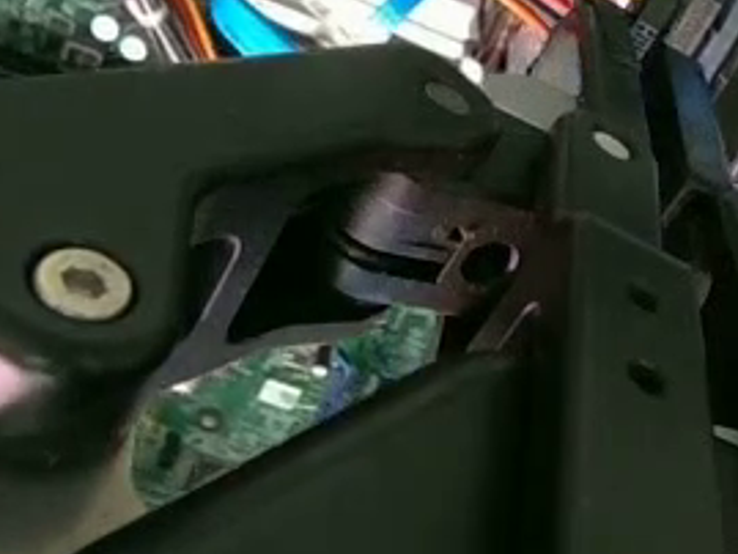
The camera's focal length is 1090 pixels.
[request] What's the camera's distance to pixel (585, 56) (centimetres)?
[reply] About 14.5 centimeters.
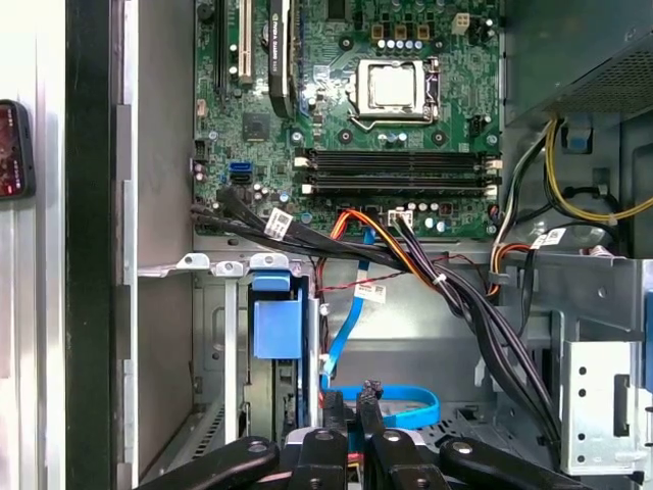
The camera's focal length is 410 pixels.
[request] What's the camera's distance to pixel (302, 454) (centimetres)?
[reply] About 10.1 centimeters.
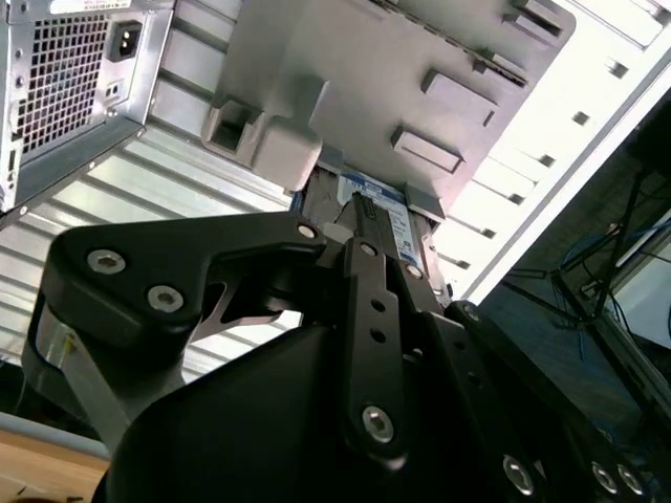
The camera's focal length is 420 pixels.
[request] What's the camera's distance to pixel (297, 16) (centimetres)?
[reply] About 29.3 centimeters.
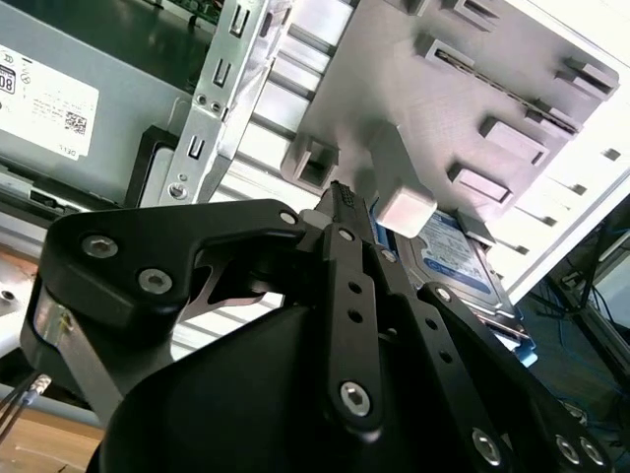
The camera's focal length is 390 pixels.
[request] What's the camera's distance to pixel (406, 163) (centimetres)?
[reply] About 26.1 centimeters.
